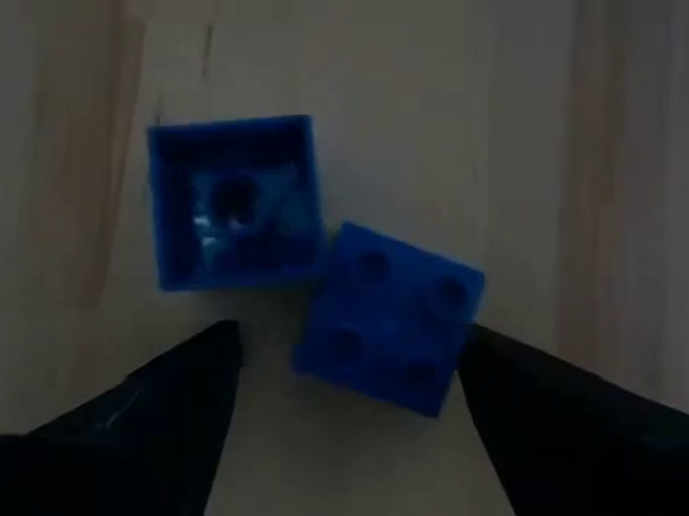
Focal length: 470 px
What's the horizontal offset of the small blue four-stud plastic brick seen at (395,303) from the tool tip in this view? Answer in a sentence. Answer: To line the gripper up with the small blue four-stud plastic brick seen at (395,303), it needs to move 0.7 cm to the right.
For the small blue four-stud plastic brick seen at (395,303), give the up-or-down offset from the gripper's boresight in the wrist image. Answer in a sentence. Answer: The TCP, moving up or down in the tool frame to center on the small blue four-stud plastic brick seen at (395,303), needs to go 1.5 cm up.
